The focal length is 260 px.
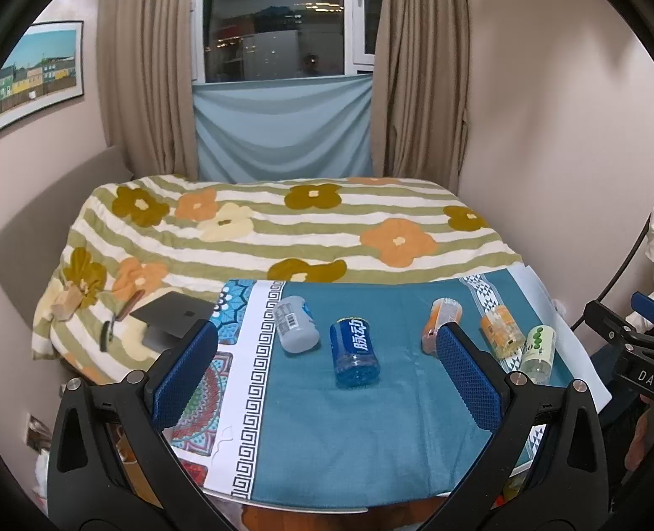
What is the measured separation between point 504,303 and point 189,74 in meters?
1.695

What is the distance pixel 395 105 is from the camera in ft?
4.079

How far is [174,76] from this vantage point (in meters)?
0.947

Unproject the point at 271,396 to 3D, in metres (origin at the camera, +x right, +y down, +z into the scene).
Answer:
(-0.080, 0.193, 0.339)

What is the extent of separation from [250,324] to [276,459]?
9.56 inches

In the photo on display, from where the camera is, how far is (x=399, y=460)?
259mm

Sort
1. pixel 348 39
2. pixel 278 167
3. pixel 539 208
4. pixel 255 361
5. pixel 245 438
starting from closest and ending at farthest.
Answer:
1. pixel 245 438
2. pixel 255 361
3. pixel 539 208
4. pixel 348 39
5. pixel 278 167

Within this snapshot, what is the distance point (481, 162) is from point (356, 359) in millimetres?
1343

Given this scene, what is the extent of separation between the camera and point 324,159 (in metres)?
1.541

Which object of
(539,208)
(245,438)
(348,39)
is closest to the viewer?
(245,438)

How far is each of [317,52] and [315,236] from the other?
3.739 feet

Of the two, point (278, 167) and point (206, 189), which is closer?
point (206, 189)

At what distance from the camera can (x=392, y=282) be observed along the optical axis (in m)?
0.783

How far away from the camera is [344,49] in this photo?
113.0 centimetres

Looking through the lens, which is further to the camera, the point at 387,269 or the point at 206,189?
the point at 206,189

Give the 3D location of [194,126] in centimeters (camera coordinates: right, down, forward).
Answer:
(-80.2, -82.5, 124.8)

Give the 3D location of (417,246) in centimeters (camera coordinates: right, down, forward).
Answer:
(33.1, -6.7, 91.2)

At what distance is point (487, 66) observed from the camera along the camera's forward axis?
85.3 cm

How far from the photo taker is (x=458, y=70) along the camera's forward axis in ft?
3.425

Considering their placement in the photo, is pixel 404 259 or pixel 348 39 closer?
pixel 404 259

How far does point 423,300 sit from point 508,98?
113.0 centimetres

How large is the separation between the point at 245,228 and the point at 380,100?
3.288ft

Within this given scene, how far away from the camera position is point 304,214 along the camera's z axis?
1063 mm
